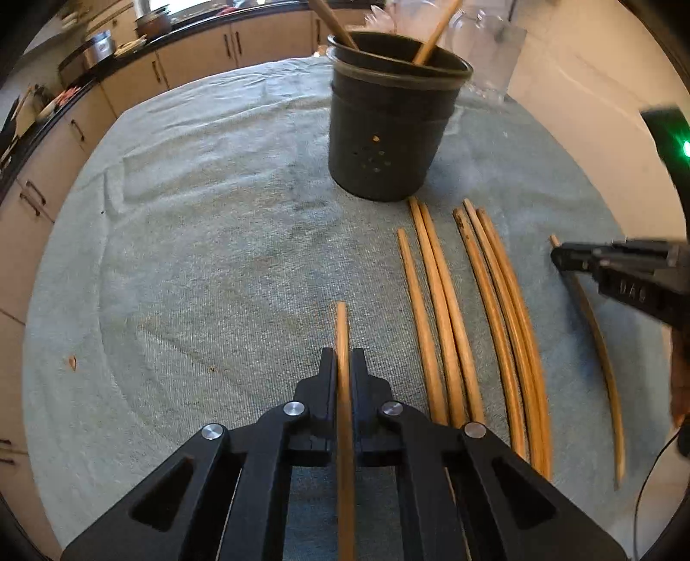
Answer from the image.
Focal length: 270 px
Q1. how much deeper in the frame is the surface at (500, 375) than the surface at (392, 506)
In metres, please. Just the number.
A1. 0.031

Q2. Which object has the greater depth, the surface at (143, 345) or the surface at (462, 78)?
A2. surface at (143, 345)

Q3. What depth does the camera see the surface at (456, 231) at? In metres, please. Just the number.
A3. 0.169

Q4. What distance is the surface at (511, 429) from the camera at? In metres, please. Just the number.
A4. 0.110

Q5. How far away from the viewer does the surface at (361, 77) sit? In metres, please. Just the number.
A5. 0.098

